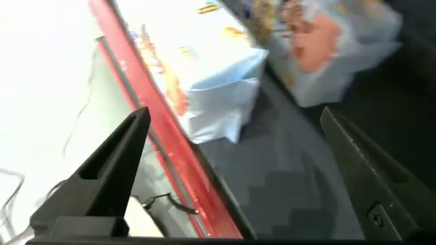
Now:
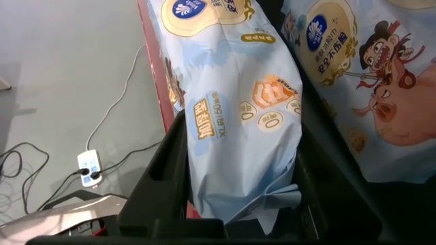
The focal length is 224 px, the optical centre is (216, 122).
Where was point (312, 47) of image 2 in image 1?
[249, 17]
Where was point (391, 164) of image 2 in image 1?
[311, 88]
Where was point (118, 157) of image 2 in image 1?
hidden
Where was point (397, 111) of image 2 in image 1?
[305, 49]
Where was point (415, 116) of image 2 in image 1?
[314, 49]
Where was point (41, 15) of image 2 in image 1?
out of view
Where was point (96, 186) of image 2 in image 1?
hidden
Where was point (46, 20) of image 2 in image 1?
out of view
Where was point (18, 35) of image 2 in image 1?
out of view
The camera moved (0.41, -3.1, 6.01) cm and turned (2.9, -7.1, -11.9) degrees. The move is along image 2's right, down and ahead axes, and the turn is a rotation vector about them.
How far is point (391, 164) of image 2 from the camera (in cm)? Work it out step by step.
Same point in image 1: (311, 88)
Lens distortion: small
With the camera's turn undone = (311, 88) rotated by (-2.9, 7.1, 11.9) degrees = (349, 122)
Disparity in x = 349 − 391 = -42 px
Pixels from centre = 349 − 216 = 133 px
Depth = (focal length × move right − pixels from centre × move ahead) ÷ disparity = (224 × 0.41 − 133 × 6.01) ÷ (-42) = (91.84 − 799.33) ÷ (-42) = -707.49 ÷ (-42) = 16.8 cm
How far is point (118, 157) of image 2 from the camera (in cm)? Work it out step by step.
Same point in image 1: hidden, so can't triangulate
Depth by eye ≈ 112.3 cm
